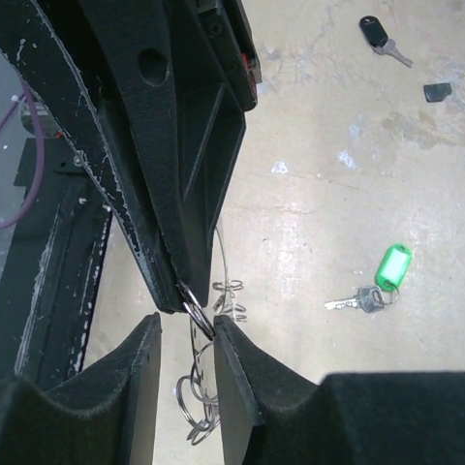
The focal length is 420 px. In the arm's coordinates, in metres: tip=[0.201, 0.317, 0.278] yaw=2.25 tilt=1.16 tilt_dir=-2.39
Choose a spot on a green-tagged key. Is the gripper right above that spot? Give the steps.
Green-tagged key: at (380, 281)
Going straight down, the gripper lands at: (187, 312)
Offset right in the image ≈ 0.139 m
Offset up in the image ≈ 0.069 m
Image right, in the arm's axes = (cos(yaw), sin(yaw)) = (cos(2.25), sin(2.25)) = (-0.628, 0.778)
Image up, in the arm's axes = (-sin(yaw), cos(yaw)) = (-0.778, -0.628)
Move = offset right · image right + offset up · image up = 0.139 · (-0.628, 0.778) + 0.069 · (-0.778, -0.628) = (-0.141, 0.065) m
Target = tip + move = (0.201, 0.317) + (-0.141, 0.065) = (0.060, 0.382) m
Length of the move = √((-0.141)² + 0.065²) = 0.155 m
Lined up (within 0.02 m)? 0.155 ≥ 0.02, so no
